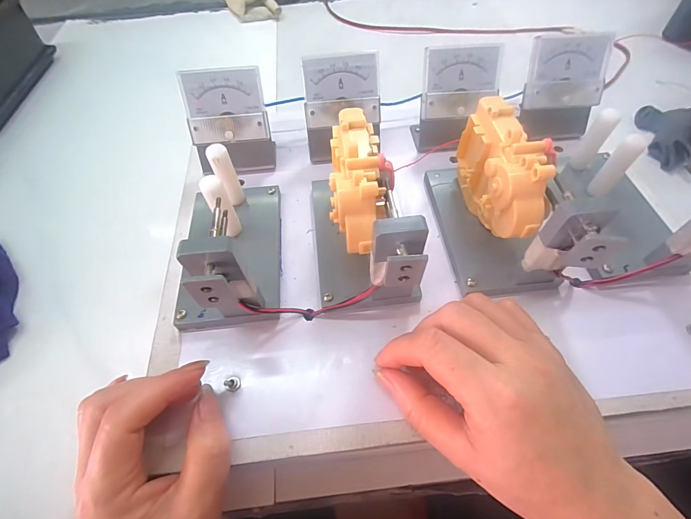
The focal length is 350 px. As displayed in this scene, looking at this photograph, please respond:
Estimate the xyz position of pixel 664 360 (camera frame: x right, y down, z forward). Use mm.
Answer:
(201, 64, 219)

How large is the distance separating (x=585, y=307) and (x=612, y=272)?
3.2 cm

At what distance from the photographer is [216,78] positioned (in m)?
0.277

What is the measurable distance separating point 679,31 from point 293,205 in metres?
0.685

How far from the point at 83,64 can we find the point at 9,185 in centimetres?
27.7

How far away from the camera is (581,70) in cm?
30.0

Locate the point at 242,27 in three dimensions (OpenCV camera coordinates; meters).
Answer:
(-0.186, -0.420, 0.629)

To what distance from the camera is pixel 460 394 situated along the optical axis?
0.166 meters

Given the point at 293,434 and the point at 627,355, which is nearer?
the point at 293,434

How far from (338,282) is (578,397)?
150 millimetres

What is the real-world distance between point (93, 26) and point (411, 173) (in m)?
0.694

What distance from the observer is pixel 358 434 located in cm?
19.9

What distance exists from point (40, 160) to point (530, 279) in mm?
568

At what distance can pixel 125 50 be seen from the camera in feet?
1.936

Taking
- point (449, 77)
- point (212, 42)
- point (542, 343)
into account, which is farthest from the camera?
point (212, 42)

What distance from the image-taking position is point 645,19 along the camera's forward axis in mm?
593

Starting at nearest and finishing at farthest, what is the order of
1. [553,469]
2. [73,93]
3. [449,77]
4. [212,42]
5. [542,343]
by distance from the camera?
[553,469] → [542,343] → [449,77] → [73,93] → [212,42]

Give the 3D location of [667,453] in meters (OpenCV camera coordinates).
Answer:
(0.244, 0.147, 0.264)

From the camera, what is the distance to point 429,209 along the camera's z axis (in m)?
0.291

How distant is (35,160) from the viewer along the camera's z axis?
17.28 inches

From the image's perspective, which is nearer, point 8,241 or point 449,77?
point 449,77

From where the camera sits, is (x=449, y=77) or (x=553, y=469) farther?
(x=449, y=77)

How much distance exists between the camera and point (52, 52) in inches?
22.29
